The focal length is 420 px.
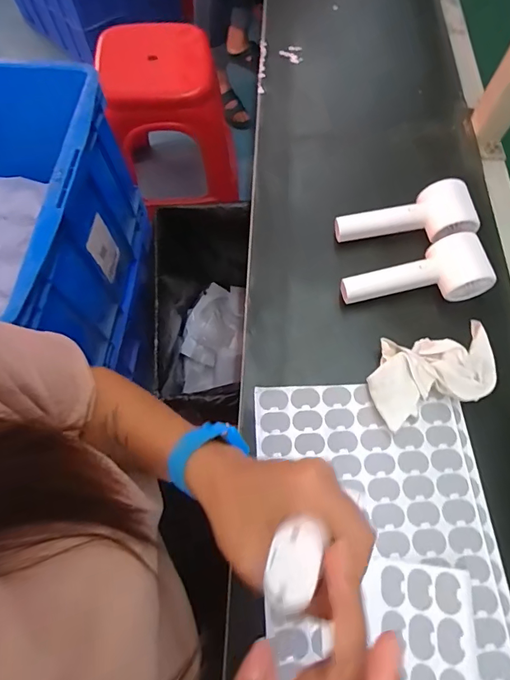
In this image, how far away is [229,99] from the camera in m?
1.623

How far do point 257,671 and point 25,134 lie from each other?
1.006m

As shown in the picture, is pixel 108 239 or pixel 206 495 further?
pixel 108 239

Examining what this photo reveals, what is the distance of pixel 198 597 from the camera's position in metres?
0.358

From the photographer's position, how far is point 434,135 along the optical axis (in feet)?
1.791

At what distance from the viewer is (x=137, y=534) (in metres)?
0.281

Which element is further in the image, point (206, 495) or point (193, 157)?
point (193, 157)

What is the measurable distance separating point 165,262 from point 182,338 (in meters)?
0.202

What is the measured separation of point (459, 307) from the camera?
0.459m

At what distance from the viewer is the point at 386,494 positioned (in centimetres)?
39.7

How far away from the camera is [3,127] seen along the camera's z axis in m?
0.858

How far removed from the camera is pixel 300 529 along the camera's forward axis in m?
0.204

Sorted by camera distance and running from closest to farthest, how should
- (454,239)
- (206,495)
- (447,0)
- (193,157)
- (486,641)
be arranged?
1. (206,495)
2. (486,641)
3. (454,239)
4. (447,0)
5. (193,157)

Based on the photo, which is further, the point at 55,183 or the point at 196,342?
the point at 196,342

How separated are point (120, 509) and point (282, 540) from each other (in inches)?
4.72

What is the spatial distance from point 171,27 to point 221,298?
778 millimetres

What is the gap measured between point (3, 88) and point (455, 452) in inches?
37.23

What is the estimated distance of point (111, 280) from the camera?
2.708 ft

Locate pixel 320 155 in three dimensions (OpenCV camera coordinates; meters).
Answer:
(0.094, -0.262, 0.567)

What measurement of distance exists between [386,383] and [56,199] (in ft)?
1.679

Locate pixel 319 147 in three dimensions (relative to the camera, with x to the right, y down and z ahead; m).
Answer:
(0.092, -0.273, 0.562)

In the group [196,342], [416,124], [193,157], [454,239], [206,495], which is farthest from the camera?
[193,157]

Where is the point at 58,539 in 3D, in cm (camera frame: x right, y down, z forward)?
(-10.3, 10.4, 23.7)
